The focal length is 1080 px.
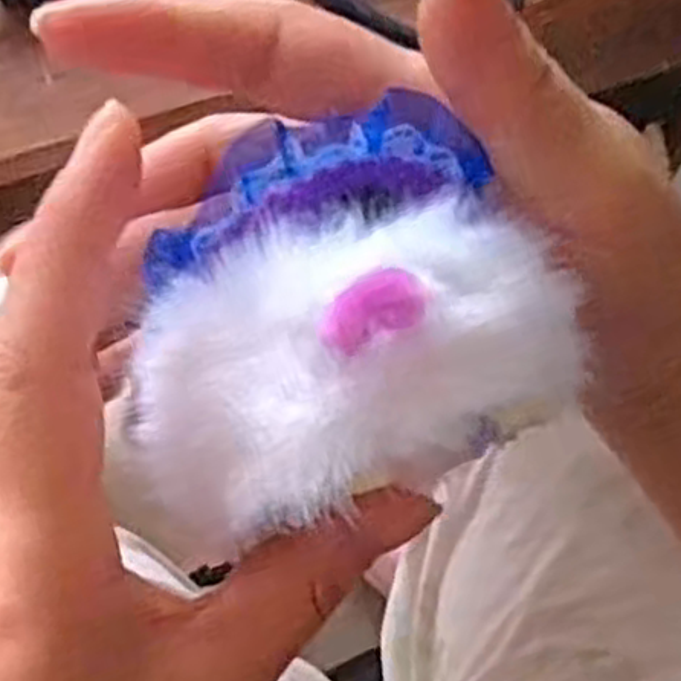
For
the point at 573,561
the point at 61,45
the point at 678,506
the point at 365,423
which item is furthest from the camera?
the point at 573,561

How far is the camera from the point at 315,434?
179 mm

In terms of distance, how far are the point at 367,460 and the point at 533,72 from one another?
0.075 meters

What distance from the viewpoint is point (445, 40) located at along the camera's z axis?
0.189 metres

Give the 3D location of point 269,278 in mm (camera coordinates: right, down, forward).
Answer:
(-12, -11, 188)

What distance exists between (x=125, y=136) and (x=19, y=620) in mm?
85

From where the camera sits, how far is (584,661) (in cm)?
44.9

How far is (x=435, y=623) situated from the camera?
0.523 m

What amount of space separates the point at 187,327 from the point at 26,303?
0.029 m

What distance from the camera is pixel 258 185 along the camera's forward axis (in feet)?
0.642

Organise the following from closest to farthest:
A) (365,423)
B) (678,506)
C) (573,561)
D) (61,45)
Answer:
(365,423) → (61,45) → (678,506) → (573,561)

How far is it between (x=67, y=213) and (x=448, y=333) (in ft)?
0.218

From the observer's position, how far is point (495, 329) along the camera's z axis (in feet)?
0.612

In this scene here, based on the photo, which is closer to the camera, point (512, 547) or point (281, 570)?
point (281, 570)

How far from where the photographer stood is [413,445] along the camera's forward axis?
0.181 metres

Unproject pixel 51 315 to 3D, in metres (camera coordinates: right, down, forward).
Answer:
(-0.048, -0.004, 0.179)

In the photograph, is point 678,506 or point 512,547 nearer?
point 678,506

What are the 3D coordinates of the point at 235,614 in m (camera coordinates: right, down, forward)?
(-0.020, 0.052, 0.205)

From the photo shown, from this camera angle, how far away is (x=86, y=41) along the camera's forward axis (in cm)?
20.5

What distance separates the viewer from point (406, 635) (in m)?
0.546

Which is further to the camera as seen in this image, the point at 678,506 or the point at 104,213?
the point at 678,506

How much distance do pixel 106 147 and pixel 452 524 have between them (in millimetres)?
373

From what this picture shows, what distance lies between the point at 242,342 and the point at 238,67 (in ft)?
0.196
